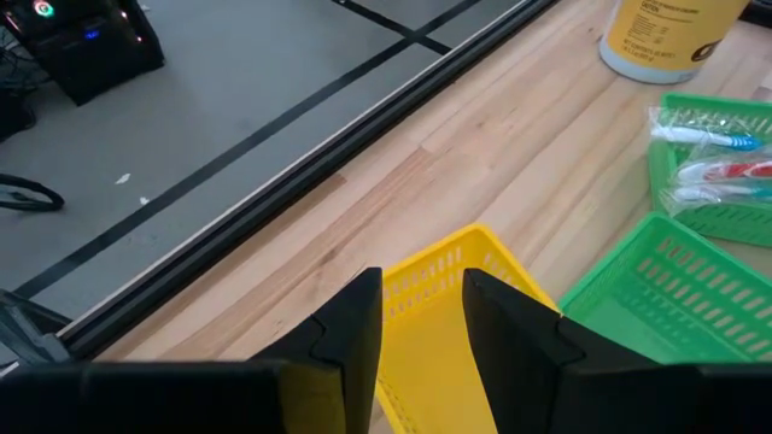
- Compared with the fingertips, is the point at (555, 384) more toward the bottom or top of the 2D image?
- bottom
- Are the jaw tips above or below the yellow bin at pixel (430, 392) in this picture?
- above
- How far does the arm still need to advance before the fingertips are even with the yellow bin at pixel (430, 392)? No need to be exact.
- 10 cm
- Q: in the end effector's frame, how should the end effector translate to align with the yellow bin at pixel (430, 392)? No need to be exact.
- right by 2 cm, then down by 14 cm
